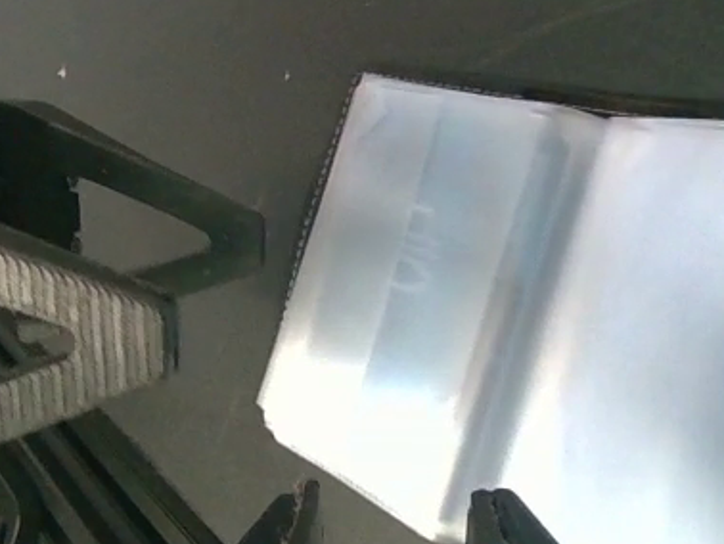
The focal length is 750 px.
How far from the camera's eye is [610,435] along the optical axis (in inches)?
5.70

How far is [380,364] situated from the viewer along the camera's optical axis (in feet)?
0.575

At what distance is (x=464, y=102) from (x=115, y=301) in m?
0.089

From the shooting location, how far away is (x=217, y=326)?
9.54 inches

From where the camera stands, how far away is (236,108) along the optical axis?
249 mm

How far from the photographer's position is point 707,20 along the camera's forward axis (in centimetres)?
14.7

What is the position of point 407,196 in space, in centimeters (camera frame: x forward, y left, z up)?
(17.5, -1.1, 1.8)

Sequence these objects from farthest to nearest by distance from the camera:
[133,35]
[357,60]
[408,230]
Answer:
[133,35], [357,60], [408,230]

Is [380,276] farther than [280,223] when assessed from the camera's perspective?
No

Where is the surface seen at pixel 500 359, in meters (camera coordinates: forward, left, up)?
(0.162, -0.030, -0.019)

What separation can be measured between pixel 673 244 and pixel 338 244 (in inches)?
3.09

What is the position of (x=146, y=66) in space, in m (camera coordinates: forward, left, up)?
(0.292, 0.084, 0.080)

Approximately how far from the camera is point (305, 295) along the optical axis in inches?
7.46

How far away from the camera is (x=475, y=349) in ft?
0.539

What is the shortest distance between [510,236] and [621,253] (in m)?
0.024

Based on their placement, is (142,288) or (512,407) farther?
(512,407)

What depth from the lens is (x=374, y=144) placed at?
0.181 metres

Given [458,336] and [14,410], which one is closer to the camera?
[14,410]

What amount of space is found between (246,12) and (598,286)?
0.529 ft

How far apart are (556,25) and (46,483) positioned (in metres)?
0.257

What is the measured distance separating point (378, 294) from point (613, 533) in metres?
0.072

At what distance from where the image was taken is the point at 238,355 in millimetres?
234

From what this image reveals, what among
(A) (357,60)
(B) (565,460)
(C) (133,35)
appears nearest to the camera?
(B) (565,460)
